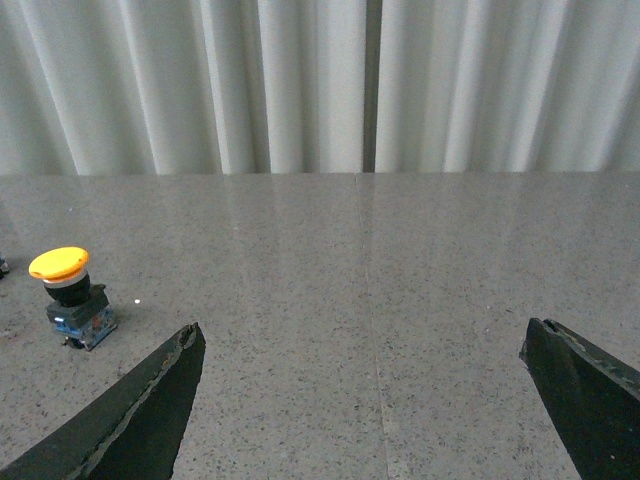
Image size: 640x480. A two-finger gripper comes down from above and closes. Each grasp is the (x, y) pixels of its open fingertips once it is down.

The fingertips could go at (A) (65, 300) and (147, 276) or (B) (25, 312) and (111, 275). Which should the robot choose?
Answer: B

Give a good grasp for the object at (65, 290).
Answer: [[26, 307], [112, 278]]

